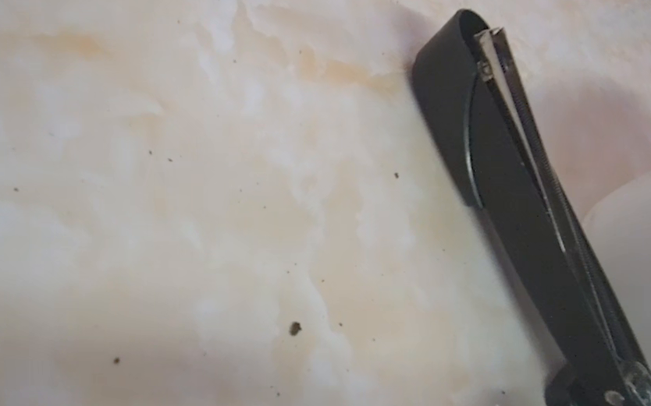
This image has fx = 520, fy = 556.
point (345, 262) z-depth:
17.1 cm.
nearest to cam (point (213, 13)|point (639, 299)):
Point (213, 13).
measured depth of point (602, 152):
31.3 cm.
